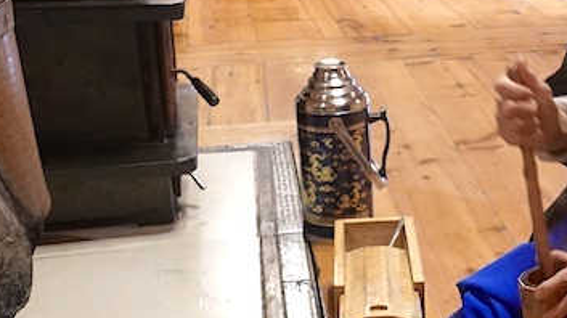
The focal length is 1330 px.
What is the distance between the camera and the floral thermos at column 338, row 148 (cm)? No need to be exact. about 285 centimeters
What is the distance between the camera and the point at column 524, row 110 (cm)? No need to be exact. about 215 centimeters
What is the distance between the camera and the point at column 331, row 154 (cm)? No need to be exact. about 286 centimeters
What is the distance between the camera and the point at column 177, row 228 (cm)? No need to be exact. about 319 centimeters
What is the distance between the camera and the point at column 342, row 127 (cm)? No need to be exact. about 280 centimeters
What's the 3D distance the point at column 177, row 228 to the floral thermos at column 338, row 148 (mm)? about 553 millimeters
